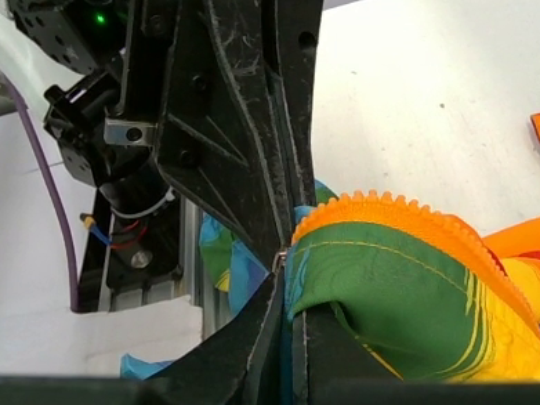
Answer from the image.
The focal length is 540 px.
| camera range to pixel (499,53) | 57 cm |
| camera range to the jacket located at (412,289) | 12 cm |
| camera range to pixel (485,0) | 64 cm |
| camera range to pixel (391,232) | 12 cm |
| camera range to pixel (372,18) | 68 cm |
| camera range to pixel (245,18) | 18 cm |
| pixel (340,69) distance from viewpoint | 63 cm |
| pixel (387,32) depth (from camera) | 65 cm |
